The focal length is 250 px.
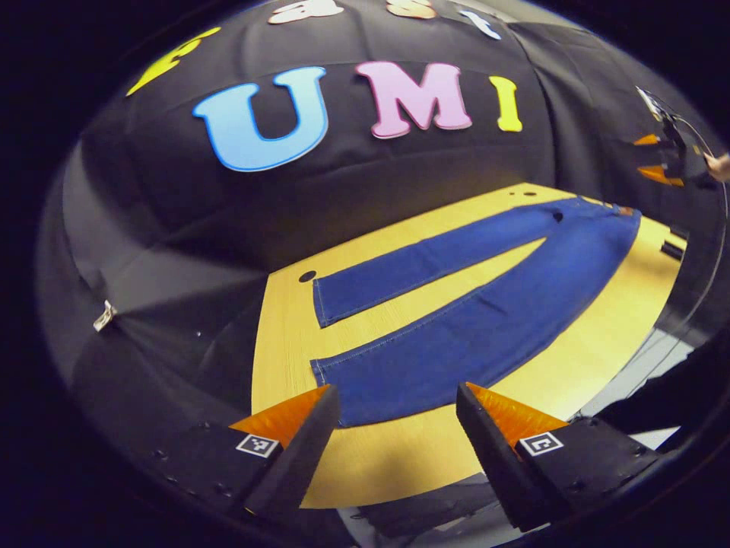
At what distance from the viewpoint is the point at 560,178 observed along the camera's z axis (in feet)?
2.340

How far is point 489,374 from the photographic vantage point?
0.234 m

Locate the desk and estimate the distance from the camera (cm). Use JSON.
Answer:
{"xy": [398, 456], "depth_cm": 18.5}

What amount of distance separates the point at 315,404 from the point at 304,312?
35.4cm

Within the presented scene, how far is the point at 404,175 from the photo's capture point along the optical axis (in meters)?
0.564

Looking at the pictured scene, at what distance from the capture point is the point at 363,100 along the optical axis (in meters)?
0.410

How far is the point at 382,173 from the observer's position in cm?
54.3

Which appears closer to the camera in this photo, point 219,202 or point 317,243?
point 219,202

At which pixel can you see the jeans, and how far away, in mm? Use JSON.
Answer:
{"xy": [475, 304], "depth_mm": 336}

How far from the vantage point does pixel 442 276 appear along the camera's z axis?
1.388 ft

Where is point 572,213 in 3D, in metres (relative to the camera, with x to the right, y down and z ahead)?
(0.559, -0.197, 0.468)

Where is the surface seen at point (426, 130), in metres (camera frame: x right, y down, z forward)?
(0.143, -0.419, 0.508)

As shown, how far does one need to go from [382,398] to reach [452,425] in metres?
0.090

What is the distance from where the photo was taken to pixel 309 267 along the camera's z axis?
23.91 inches

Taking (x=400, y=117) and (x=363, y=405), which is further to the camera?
(x=400, y=117)

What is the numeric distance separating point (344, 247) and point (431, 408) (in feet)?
1.645

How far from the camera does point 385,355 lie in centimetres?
31.2

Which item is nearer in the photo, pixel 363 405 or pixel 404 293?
pixel 363 405

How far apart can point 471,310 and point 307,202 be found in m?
0.435
